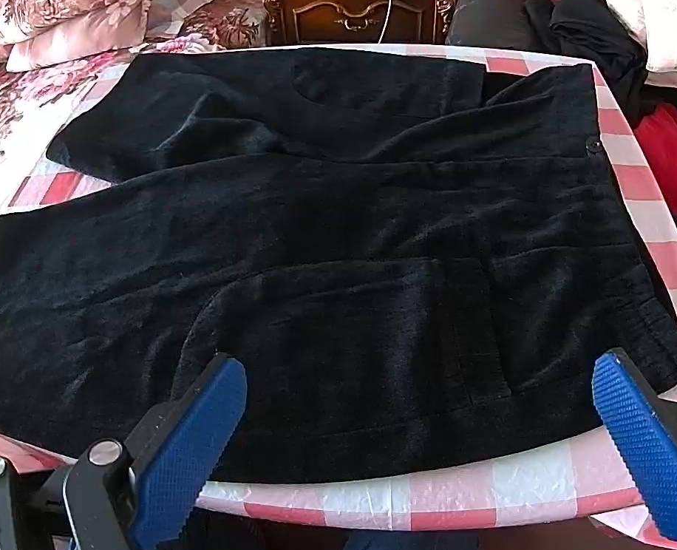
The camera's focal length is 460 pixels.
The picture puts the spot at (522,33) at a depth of 30.2 inches.
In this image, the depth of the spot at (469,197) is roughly 15.2 inches.
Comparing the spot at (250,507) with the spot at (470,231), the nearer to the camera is the spot at (250,507).
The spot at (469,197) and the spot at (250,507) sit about 12.1 inches from each other.
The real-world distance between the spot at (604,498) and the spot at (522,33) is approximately 33.5 inches.
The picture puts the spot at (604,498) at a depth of 9.5 inches.
